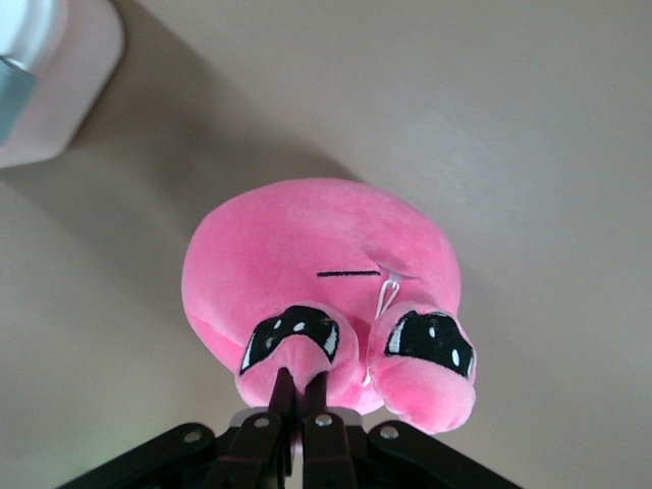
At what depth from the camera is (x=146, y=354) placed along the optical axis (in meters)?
0.51

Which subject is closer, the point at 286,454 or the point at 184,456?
the point at 184,456

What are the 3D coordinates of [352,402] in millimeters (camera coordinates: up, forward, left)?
(-68, 171, -11)

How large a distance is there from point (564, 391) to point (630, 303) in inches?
5.24

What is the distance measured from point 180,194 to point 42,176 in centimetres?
16.6

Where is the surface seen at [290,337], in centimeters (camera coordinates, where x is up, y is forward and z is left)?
(-3.8, 16.3, 1.5)

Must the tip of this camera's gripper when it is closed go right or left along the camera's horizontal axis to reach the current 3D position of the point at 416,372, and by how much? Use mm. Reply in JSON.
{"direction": "right", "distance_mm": 48}

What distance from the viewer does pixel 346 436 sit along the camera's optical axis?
0.11 meters

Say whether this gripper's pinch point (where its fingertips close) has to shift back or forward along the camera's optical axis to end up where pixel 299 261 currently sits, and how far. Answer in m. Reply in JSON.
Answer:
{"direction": "forward", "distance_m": 0.059}

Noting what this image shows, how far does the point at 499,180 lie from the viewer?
0.42 meters

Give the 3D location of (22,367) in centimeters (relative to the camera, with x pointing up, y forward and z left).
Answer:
(-16.3, 52.7, 41.2)

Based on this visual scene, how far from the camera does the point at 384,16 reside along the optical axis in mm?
390

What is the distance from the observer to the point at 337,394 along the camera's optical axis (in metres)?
0.16

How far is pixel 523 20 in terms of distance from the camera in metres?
0.38

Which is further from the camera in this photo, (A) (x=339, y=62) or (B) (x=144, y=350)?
(B) (x=144, y=350)

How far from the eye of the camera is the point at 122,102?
0.43 meters

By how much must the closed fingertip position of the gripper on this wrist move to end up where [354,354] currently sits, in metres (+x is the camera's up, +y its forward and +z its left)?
(0.014, 0.005, -0.022)

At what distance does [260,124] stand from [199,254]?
21.3 cm

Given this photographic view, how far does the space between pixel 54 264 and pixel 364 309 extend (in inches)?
17.93

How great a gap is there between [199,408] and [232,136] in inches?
14.14

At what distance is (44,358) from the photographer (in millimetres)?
521

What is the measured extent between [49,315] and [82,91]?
295 millimetres

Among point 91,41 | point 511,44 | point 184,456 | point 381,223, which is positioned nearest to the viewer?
point 184,456

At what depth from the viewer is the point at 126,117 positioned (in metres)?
0.43

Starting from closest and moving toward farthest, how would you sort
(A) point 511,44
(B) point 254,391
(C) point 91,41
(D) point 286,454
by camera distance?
(D) point 286,454
(B) point 254,391
(C) point 91,41
(A) point 511,44

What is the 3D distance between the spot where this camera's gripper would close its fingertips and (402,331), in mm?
52

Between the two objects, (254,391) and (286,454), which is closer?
(286,454)
